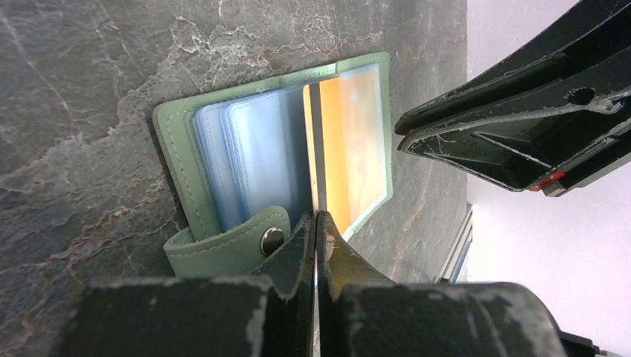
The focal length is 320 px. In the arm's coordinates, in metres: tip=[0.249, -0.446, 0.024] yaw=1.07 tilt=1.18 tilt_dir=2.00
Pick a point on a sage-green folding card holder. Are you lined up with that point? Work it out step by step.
Sage-green folding card holder: pixel (209, 252)
Spot straight below the gripper: (293, 217)
Error right in the image ≈ -0.058 m
Error up in the image ≈ -0.002 m
Image right, in the arm's axes = (cos(yaw), sin(yaw)) = (cos(1.07), sin(1.07)) = (0.480, 0.877)
Image up, in the arm's axes = (-sin(yaw), cos(yaw)) = (-0.877, 0.480)
Move = error right × image right + error up × image up = -0.058 × (0.480, 0.877) + (-0.002) × (-0.877, 0.480) = (-0.026, -0.052) m
New position = tip + move = (0.249, -0.446) + (-0.026, -0.052) = (0.223, -0.498) m
Distance to move = √((-0.026)² + (-0.052)²) = 0.058 m
Lined up (within 0.02 m)? 0.058 ≥ 0.02, so no
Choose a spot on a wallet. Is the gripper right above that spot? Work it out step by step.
Wallet: pixel (231, 132)
Spot straight below the gripper: (293, 217)
Error right in the image ≈ -0.044 m
Error up in the image ≈ 0.037 m
Image right, in the arm's axes = (cos(yaw), sin(yaw)) = (cos(1.07), sin(1.07)) = (0.480, 0.877)
Image up, in the arm's axes = (-sin(yaw), cos(yaw)) = (-0.877, 0.480)
Move = error right × image right + error up × image up = -0.044 × (0.480, 0.877) + 0.037 × (-0.877, 0.480) = (-0.054, -0.021) m
New position = tip + move = (0.249, -0.446) + (-0.054, -0.021) = (0.195, -0.467) m
Distance to move = √((-0.054)² + (-0.021)²) = 0.058 m
Lined up (within 0.02 m)? 0.058 ≥ 0.02, so no
